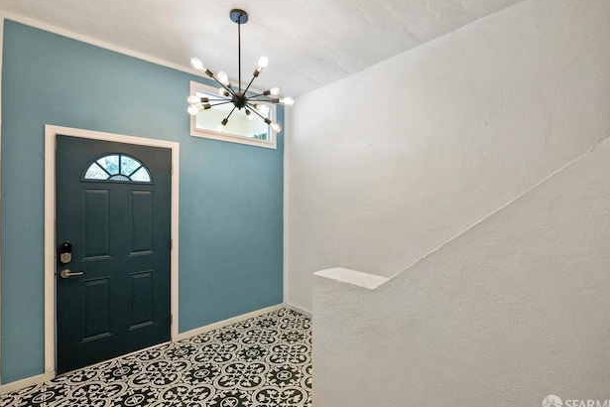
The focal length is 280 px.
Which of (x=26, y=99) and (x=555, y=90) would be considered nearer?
(x=555, y=90)

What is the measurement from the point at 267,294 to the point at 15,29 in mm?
3721

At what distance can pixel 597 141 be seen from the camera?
5.92 feet

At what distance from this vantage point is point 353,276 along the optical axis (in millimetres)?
1552

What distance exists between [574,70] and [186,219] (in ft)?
12.1

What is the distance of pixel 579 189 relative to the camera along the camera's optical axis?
819 millimetres

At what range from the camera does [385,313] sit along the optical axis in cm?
129

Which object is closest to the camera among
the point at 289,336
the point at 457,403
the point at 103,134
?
the point at 457,403

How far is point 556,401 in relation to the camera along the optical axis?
0.86 meters

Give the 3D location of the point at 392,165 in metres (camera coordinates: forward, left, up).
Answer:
(2.92, -0.93, 0.40)

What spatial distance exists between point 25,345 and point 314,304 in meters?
2.61

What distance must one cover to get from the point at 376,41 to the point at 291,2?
3.07 feet

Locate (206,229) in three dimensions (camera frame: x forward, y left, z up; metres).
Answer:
(3.41, 1.21, -0.32)

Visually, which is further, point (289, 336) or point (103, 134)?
point (289, 336)

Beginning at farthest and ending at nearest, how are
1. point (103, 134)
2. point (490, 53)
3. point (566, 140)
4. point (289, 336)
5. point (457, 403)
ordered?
point (289, 336) > point (103, 134) > point (490, 53) > point (566, 140) > point (457, 403)

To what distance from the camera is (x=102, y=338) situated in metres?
2.70

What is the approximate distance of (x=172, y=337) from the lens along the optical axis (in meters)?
3.12

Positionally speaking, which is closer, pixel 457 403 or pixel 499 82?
pixel 457 403

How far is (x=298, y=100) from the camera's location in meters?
4.01

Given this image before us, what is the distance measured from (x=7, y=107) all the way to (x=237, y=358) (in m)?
2.97

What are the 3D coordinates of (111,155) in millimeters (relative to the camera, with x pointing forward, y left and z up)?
(2748, 1905, 473)

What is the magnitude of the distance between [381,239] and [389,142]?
41.5 inches

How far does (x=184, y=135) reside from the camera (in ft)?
10.6
